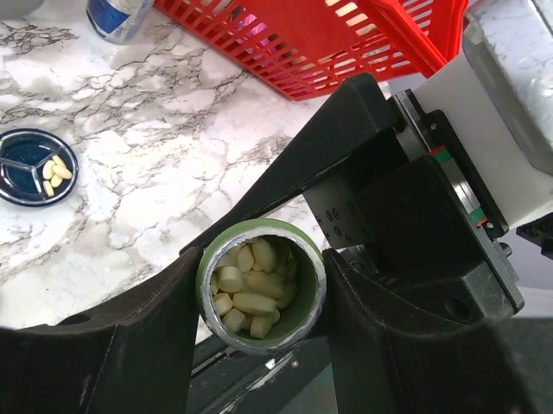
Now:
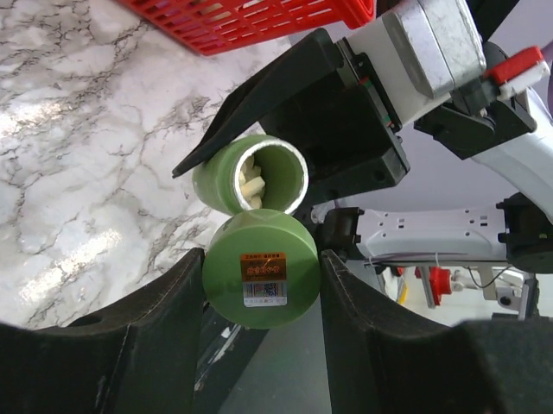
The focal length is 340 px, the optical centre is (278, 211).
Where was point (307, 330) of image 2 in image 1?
hidden
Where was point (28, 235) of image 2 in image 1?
[116, 233]
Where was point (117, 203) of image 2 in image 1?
[192, 220]
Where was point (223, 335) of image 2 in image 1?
[267, 365]
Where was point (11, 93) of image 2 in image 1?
[129, 123]
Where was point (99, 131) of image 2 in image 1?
[189, 158]
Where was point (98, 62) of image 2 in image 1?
[200, 102]
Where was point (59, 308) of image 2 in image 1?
hidden
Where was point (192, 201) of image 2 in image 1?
hidden
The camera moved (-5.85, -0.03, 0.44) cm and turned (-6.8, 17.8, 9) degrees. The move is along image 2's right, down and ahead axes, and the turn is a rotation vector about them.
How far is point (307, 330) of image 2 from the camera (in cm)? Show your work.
Match in image 1: hidden, so can't triangulate
Estimated depth ~ 65.6 cm
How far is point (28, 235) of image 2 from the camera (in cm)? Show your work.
Match in image 1: (116, 233)
Lens distortion: small
Corrected for the turn = (116, 233) rotated by (6.8, -17.8, -9) degrees = (-36, 233)
Disparity in x = -36 - 28 = -64 px
Pixels from centre = -36 - 278 = -314 px
Depth = (focal length * move right - pixels from centre * move ahead) / disparity = (340 * (-5.85) - (-314) * 0.44) / (-64) = (-1989 - (-138.16)) / (-64) = -1850.84 / (-64) = 28.9 cm
